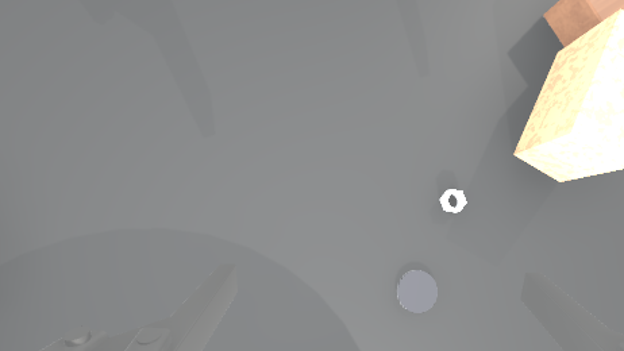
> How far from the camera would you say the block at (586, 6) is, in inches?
Estimated at 6.0 inches.
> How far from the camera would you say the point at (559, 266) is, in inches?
Estimated at 5.9 inches.
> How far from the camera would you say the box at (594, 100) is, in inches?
Estimated at 5.0 inches.
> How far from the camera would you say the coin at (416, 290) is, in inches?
Estimated at 5.6 inches.
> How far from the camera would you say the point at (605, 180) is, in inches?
Estimated at 6.3 inches.
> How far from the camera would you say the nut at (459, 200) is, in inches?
Estimated at 5.9 inches.
